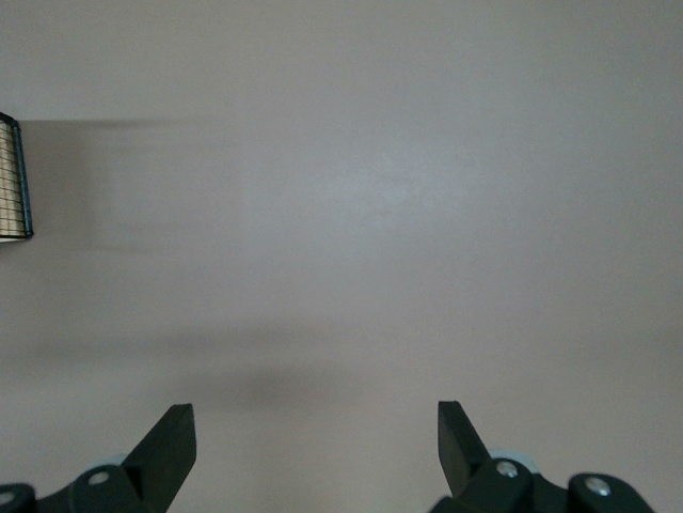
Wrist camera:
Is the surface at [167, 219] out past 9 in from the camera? yes
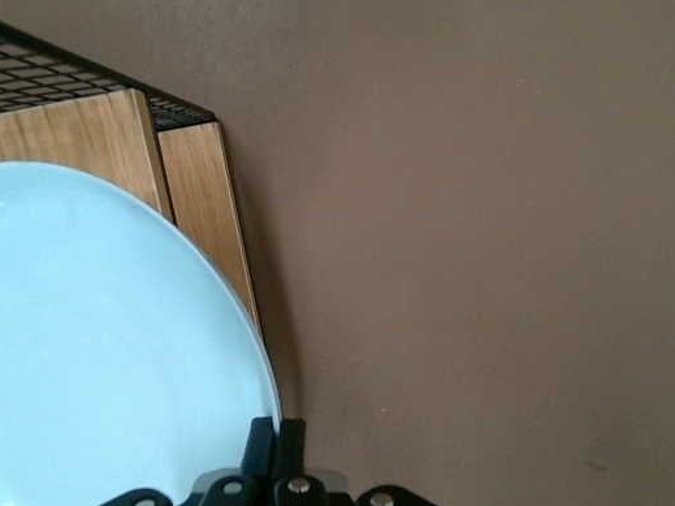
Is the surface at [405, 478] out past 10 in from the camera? yes
